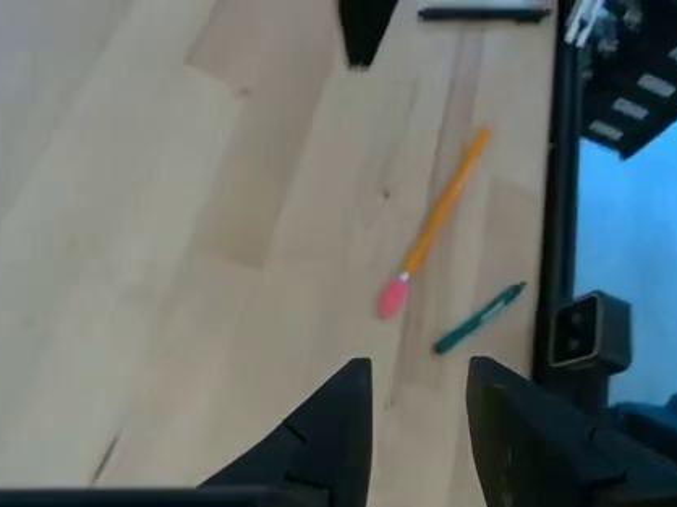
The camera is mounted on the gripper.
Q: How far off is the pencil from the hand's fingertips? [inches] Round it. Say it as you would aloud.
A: eleven inches
